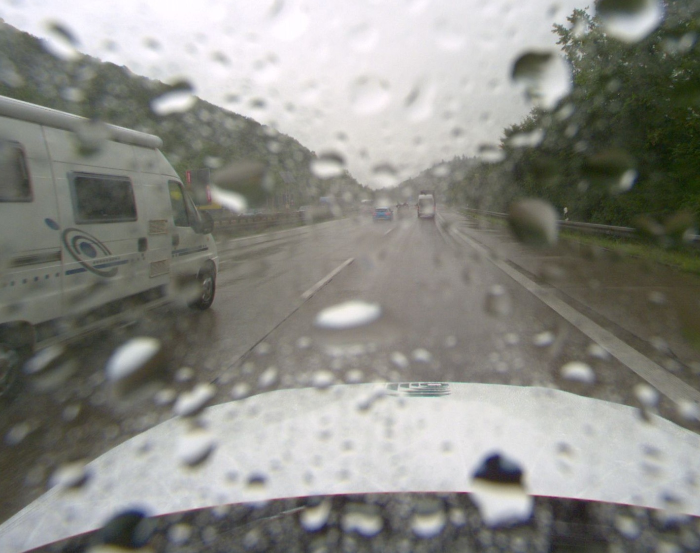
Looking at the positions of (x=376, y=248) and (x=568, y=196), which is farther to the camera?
(x=568, y=196)

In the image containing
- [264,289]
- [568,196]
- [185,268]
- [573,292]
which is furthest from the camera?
[568,196]

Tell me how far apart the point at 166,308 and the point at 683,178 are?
62.3ft

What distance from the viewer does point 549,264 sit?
10.8 m

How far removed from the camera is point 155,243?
6.20 metres

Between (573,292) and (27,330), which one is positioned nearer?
(27,330)

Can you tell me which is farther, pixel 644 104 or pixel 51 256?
pixel 644 104

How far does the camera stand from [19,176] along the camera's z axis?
4.53 meters

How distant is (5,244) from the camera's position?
4075mm

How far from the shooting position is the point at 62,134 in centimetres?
471

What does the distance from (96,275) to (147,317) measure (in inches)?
39.7

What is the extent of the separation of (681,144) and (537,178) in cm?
2078

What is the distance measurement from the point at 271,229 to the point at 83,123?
96.3ft

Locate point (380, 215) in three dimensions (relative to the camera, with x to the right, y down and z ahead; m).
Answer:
(2.87, -5.37, 42.22)

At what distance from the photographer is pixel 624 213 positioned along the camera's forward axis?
2163 centimetres

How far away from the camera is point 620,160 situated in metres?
20.7

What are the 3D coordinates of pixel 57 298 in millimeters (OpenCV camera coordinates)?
(-2518, 153, 4588)

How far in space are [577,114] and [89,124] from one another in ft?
75.9

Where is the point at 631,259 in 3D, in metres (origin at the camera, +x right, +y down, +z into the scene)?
(7.58, -0.41, 12.13)

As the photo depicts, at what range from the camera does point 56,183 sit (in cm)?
458

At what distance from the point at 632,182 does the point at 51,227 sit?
894 inches

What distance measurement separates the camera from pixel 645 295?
23.4 feet

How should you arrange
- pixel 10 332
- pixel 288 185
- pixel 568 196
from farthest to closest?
1. pixel 288 185
2. pixel 568 196
3. pixel 10 332
